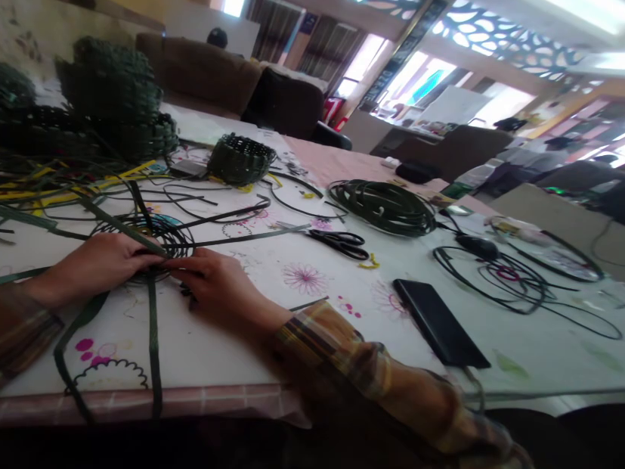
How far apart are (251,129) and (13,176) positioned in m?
0.92

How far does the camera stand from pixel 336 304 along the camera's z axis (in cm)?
38.1

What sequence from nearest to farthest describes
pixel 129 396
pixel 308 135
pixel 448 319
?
pixel 129 396 → pixel 448 319 → pixel 308 135

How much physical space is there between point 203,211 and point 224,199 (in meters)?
0.07

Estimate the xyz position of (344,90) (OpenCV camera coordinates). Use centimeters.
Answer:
(58.5, -396.0, 534.4)

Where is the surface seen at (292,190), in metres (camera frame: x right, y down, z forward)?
(-0.057, -0.155, 0.649)

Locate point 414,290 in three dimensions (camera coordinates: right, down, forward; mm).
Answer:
(168, 132, 505)

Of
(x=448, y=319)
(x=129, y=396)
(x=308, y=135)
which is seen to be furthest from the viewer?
(x=308, y=135)

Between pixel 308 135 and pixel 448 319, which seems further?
pixel 308 135

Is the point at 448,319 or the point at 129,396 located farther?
the point at 448,319

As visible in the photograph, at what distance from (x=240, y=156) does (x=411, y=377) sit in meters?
0.51

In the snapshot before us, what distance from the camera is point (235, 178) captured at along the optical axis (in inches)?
20.58

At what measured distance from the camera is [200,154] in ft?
2.00

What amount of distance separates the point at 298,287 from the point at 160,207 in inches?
11.83

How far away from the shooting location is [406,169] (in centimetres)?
121.8

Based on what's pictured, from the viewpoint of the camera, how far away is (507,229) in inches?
43.07

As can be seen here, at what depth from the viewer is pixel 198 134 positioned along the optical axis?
64.9 cm

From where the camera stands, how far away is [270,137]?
100.7cm

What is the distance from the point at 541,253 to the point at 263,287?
1005 millimetres

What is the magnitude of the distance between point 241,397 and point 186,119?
967 mm

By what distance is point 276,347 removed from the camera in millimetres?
238

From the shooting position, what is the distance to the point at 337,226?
58.4cm
